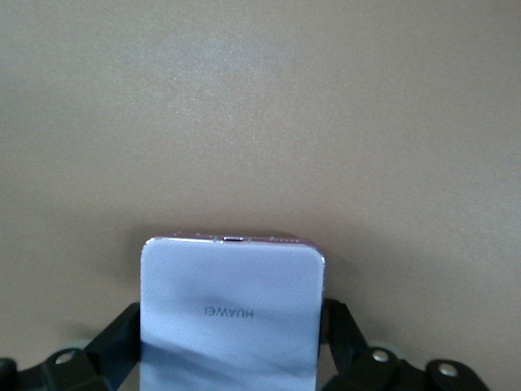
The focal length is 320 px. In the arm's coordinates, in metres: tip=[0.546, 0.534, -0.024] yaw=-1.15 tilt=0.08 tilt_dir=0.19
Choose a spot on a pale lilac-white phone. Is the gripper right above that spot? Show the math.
Pale lilac-white phone: pixel (232, 322)
Spot straight below the gripper: (241, 311)
Error right in the picture ≈ -0.001 m
Error up in the picture ≈ 0.012 m (as if seen from straight overhead; perspective puts the point's pixel below the landing spot)
Picture right, in the arm's axes = (cos(yaw), sin(yaw)) = (cos(-1.15), sin(-1.15)) = (0.408, -0.913)
Picture up, in the arm's axes = (-sin(yaw), cos(yaw)) = (0.913, 0.408)
Move = error right × picture right + error up × picture up = -0.001 × (0.408, -0.913) + 0.012 × (0.913, 0.408) = (0.011, 0.006) m
New position = tip + move = (0.546, 0.534) + (0.011, 0.006) = (0.557, 0.540) m
Length of the move = √(0.011² + 0.006²) = 0.013 m
Lined up (within 0.02 m)? 0.013 < 0.02, so yes
